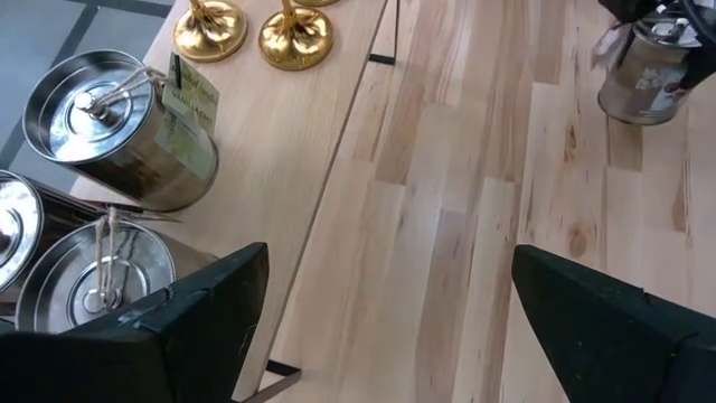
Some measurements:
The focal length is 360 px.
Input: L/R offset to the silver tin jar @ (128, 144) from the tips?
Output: left by 13.8 cm
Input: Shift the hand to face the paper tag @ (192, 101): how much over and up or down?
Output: left by 12.1 cm, up by 3.9 cm
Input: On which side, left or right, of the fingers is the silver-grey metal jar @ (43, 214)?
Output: left
